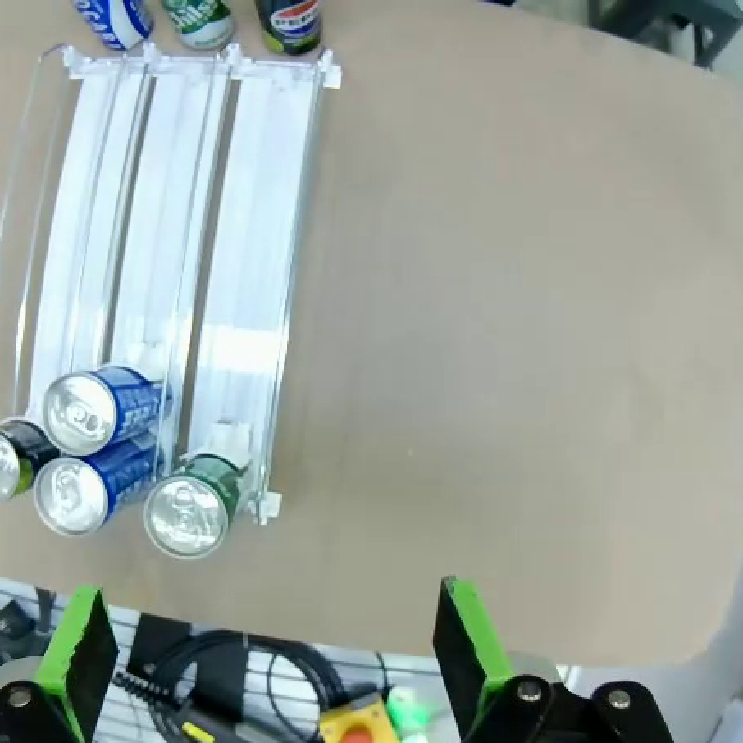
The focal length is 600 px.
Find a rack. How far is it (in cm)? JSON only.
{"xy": [150, 220], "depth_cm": 46.9}
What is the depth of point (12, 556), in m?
0.517
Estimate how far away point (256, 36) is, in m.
0.450
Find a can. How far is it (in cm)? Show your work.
Position in the image: (81, 492)
Edges: (90, 456), (108, 519)
Apparent size = √((108 - 90)² + (519 - 456)²) = 66 px
Physical size ≈ 4.1 cm
Depth = focal length × physical size / apparent size = 600 × 4.1 / 66 = 37.3 cm
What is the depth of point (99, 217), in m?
0.472
